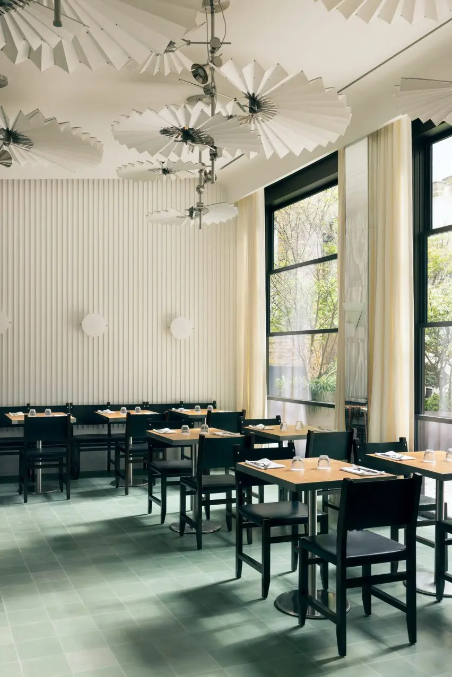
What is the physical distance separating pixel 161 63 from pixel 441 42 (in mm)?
2169

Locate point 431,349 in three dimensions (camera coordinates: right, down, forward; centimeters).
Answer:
(187, 10, 556)

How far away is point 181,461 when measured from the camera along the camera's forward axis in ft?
18.6

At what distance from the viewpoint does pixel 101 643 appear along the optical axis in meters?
3.08

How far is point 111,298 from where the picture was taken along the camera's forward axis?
8.46 meters

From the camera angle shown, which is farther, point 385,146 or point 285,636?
point 385,146

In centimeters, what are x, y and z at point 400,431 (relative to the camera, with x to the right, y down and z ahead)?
(157, 84, 550)

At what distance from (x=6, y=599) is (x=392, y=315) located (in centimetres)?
387

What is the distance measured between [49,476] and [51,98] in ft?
14.7

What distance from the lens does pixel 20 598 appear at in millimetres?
3688

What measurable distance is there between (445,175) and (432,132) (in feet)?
1.38

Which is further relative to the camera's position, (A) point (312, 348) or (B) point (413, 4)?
(A) point (312, 348)

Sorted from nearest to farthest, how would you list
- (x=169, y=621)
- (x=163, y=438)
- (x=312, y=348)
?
(x=169, y=621) < (x=163, y=438) < (x=312, y=348)

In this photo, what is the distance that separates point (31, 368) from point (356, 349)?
14.4 feet

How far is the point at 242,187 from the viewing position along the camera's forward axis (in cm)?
845

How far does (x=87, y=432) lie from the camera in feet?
27.0

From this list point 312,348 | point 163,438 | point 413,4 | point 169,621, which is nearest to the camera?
point 413,4

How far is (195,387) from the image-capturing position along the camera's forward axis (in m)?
8.77

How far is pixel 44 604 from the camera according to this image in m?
3.59

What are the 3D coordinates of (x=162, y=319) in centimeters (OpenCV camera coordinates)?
(-91, -27, 866)

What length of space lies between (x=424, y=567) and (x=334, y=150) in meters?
4.17

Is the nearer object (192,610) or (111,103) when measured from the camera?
(192,610)

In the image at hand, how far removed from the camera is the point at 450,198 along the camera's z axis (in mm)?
5422
